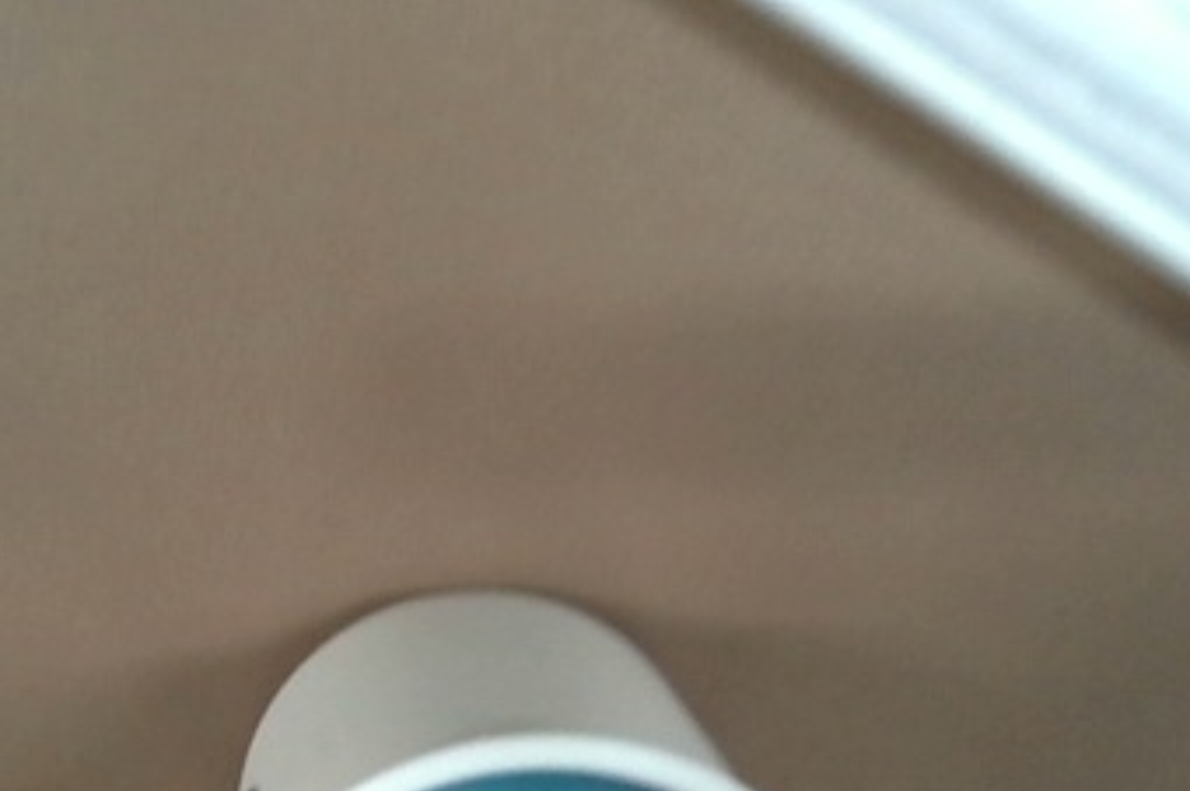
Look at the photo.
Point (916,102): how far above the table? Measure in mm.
Its height is 0 millimeters.
